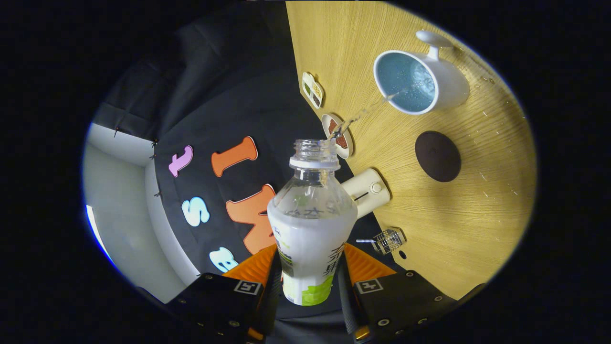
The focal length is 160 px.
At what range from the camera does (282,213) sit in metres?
0.086

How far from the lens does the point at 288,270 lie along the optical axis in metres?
0.105

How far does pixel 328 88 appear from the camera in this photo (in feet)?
1.375

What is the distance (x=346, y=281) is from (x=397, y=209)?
0.400 metres

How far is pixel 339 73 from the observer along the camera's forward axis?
0.312 m

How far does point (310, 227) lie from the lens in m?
0.080

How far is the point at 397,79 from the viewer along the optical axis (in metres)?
0.128

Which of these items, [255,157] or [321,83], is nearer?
[321,83]

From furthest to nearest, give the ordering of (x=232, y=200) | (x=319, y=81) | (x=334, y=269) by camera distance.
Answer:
1. (x=232, y=200)
2. (x=319, y=81)
3. (x=334, y=269)

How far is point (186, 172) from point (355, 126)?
1.091 m

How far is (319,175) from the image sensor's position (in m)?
0.091

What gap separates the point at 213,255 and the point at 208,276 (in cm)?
106.8

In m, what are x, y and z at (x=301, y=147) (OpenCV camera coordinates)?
(-0.004, -0.020, 0.090)

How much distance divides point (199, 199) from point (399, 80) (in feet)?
3.627

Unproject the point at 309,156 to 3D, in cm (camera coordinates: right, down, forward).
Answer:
(0.0, -1.4, 9.0)

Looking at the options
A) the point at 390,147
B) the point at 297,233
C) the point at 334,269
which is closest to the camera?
the point at 297,233

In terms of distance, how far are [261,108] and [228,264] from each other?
1.151 m

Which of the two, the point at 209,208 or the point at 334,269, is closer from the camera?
the point at 334,269

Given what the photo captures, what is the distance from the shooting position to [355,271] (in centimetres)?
8.6

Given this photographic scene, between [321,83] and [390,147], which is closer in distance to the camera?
[390,147]

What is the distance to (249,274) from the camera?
8.2cm

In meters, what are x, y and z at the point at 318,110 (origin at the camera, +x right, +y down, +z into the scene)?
(0.040, -0.354, 0.656)

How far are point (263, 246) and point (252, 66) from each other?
1.364 m
